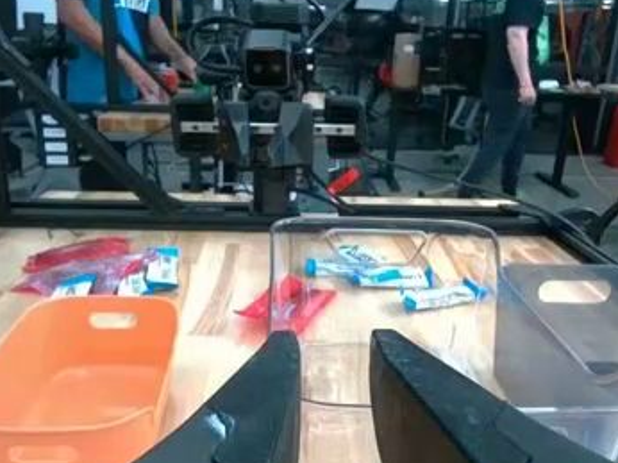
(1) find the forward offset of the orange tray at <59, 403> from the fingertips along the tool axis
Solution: Close to 23.4 cm.
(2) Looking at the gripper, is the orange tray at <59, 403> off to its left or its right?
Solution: Left, I think.
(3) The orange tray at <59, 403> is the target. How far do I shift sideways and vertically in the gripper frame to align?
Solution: The gripper should go 16.7 cm left and 16.8 cm down.
